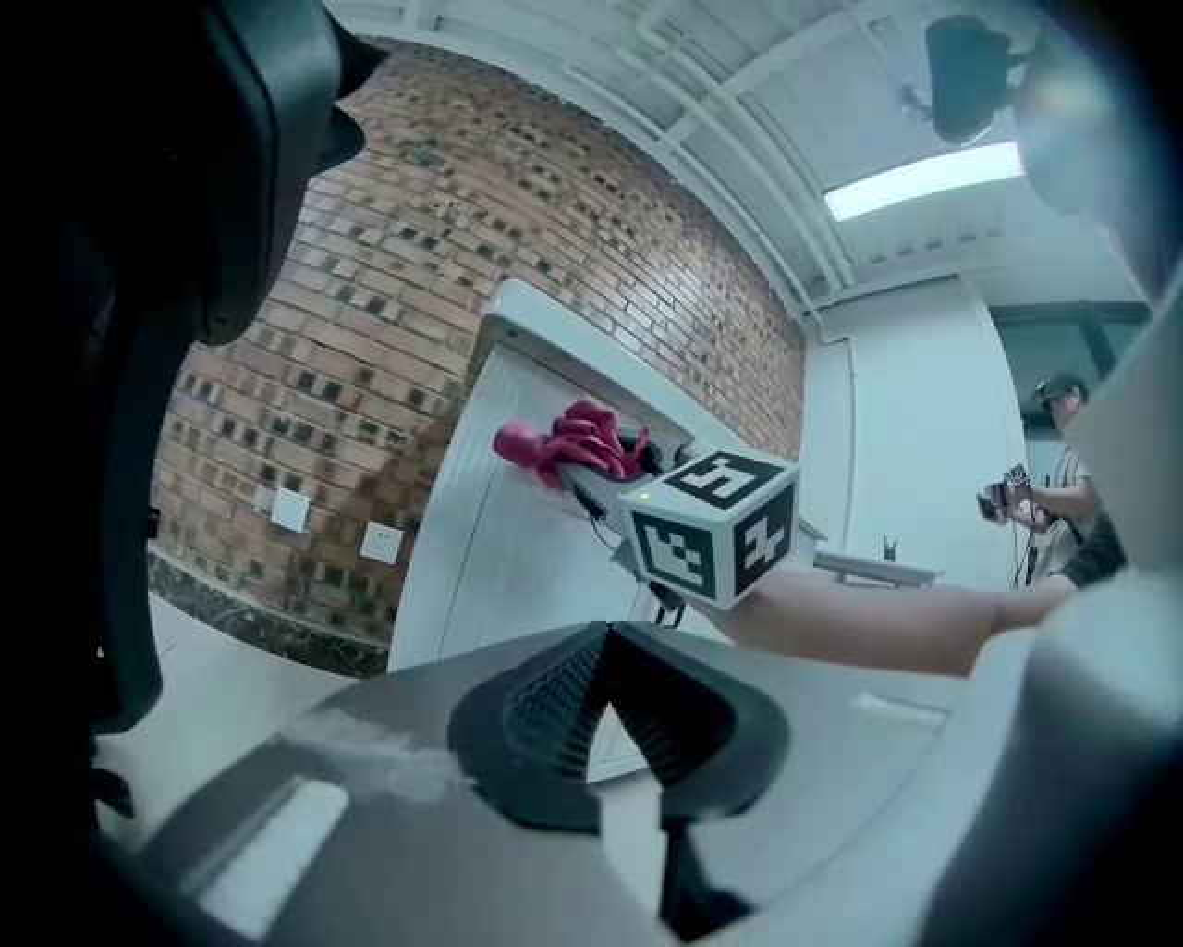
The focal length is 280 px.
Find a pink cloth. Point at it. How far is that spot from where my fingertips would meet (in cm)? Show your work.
Where the fingertips would meet: pixel (617, 605), depth ≈ 11.0 cm
Pink cloth: pixel (581, 435), depth ≈ 23.9 cm
Forward = object depth − fingertip depth = 23.9 − 11.0 = 12.9 cm
Right of the fingertips ≈ -2.2 cm
Down from the fingertips ≈ -8.9 cm
Straight-line distance = √(forward² + right² + down²) = √(12.9² + (-2.2)² + (-8.9)²) = 15.8 cm
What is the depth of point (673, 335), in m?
1.027
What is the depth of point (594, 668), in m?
0.090
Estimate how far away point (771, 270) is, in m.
1.575
